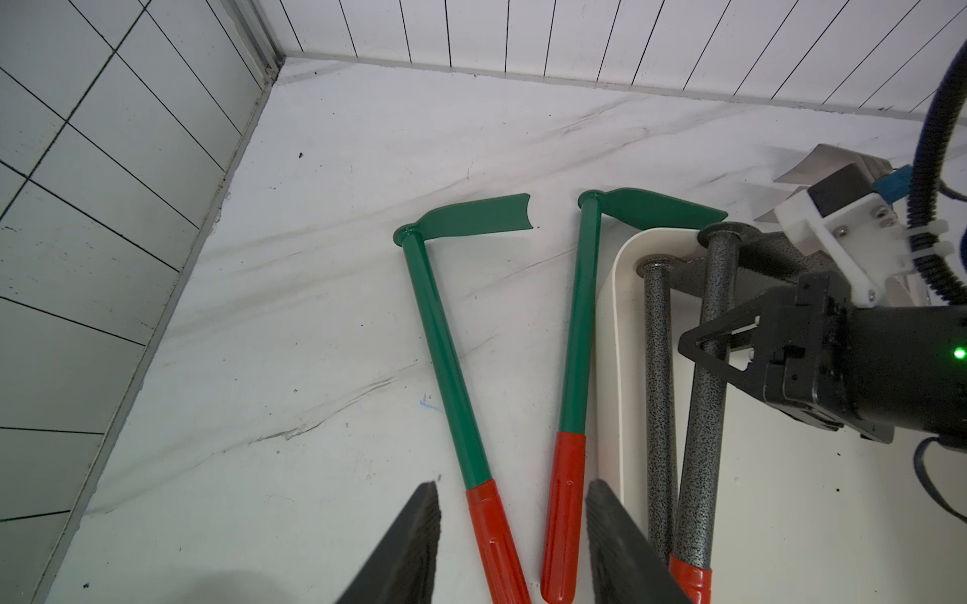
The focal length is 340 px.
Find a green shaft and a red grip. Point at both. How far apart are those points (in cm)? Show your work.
Green shaft: pixel (468, 443), depth ≈ 26.6 cm
Red grip: pixel (562, 533), depth ≈ 24.9 cm
Difference in the image plane ≈ 8.9 cm
Depth difference = 26.6 - 24.9 = 1.7 cm
Total distance = √(difference in the image plane² + depth difference²) = √(8.9² + 1.7²) = 9.1 cm
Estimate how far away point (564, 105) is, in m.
0.441
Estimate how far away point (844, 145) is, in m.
0.447
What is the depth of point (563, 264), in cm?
35.3
